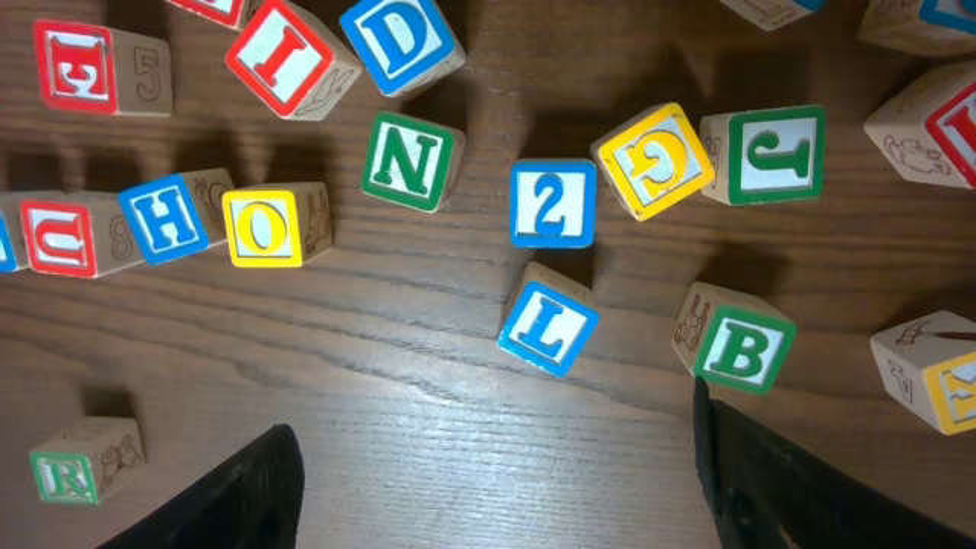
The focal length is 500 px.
> If the camera image were flipped horizontally, on which side of the green-faced block near (415, 153) would the green block near (751, 337) appear, right or left?
left
> If the image were rotated 90 degrees counterclockwise, would the green-faced block near (415, 153) be below or above the green block near (751, 337)?
below
> If the yellow block near (260, 211) were pushed sideways toward the image's nearest edge, would it go left or right?
left
